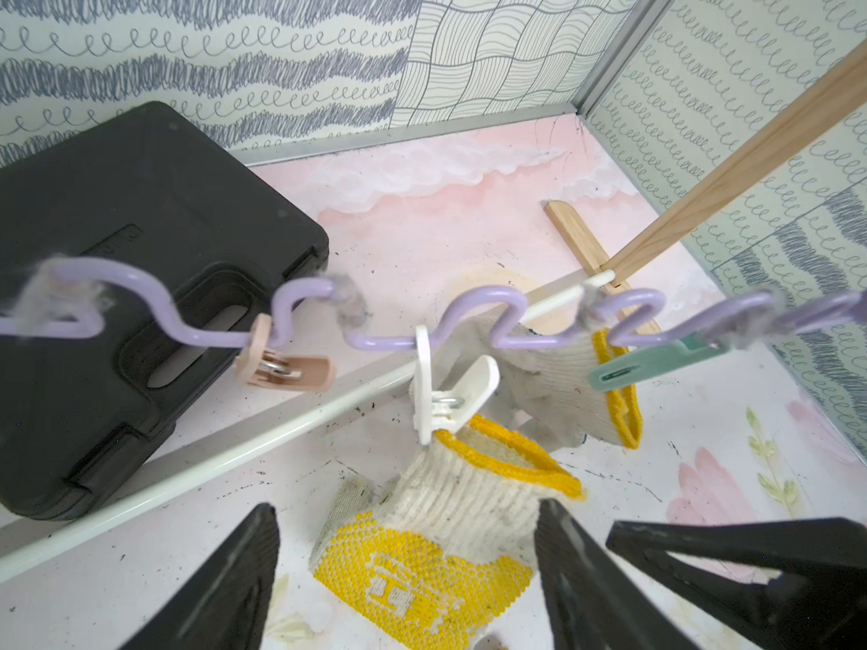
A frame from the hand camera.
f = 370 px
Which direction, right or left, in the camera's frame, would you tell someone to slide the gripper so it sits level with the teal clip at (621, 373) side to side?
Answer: right
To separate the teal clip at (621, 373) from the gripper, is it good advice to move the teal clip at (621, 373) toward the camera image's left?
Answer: no
